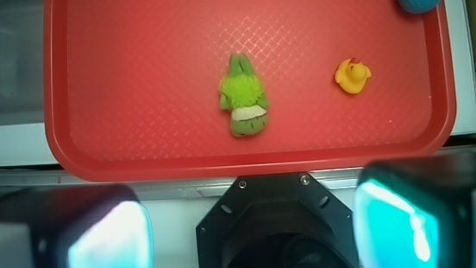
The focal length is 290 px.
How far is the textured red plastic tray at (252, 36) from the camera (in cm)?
28.9
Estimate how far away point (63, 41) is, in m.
0.278
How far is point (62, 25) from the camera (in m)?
0.278
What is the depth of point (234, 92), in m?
0.267
